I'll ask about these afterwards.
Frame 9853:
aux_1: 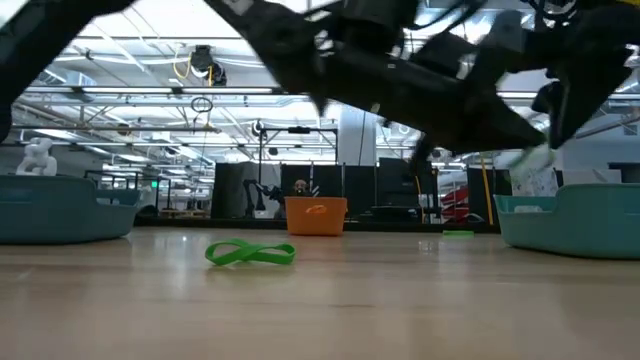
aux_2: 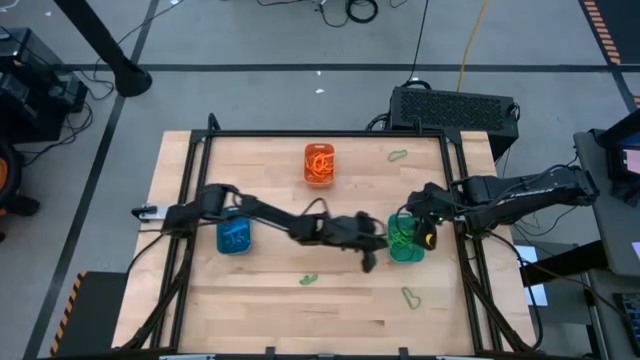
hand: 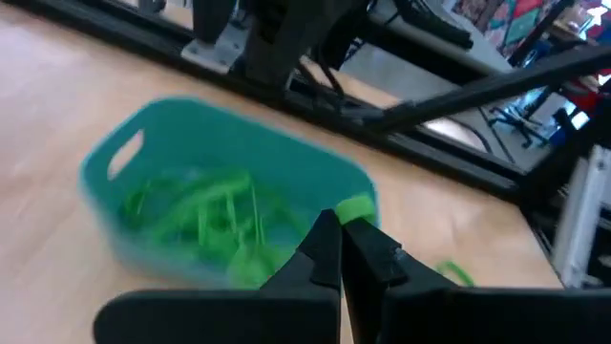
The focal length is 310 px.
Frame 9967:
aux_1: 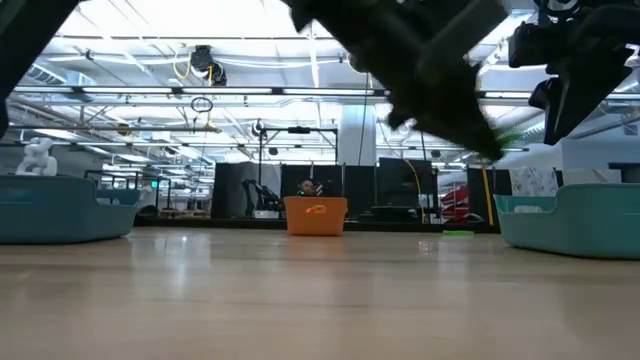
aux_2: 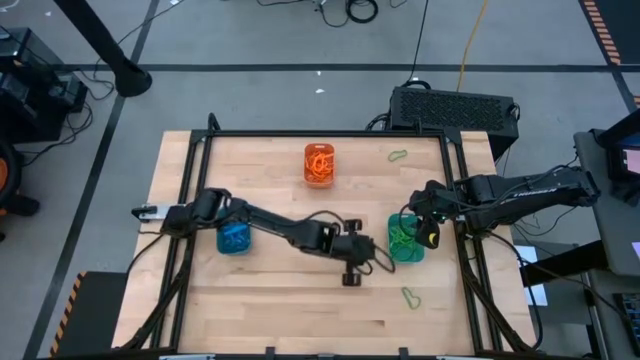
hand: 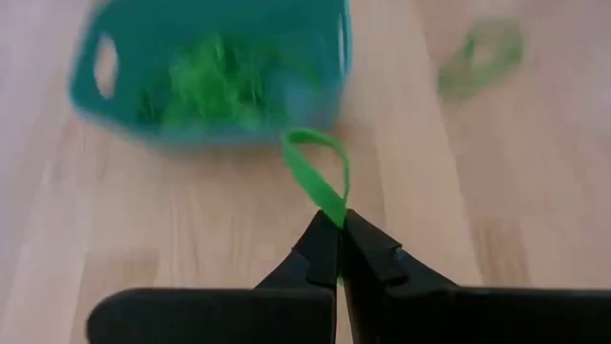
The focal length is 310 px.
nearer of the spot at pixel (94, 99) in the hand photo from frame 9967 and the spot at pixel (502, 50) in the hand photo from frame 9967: The spot at pixel (94, 99) in the hand photo from frame 9967.
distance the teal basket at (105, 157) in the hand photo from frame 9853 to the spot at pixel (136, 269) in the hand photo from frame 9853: 65 mm.
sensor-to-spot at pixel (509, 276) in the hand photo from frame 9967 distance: 164 mm.
